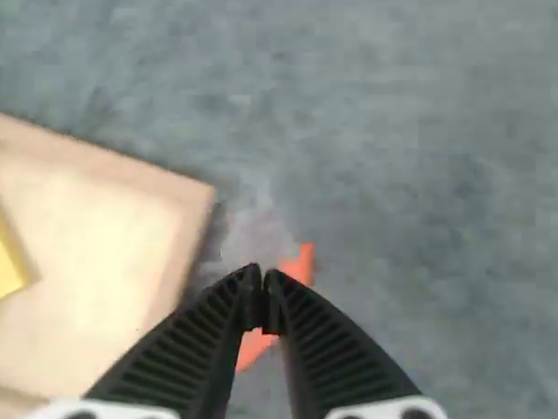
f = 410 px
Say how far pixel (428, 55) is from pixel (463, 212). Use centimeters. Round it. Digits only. 8
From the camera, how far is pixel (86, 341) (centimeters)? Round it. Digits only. 19
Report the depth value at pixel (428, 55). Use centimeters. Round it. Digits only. 20
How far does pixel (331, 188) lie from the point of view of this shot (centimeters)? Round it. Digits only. 20
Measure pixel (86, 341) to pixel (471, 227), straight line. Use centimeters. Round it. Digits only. 19
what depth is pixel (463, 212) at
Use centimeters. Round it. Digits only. 21
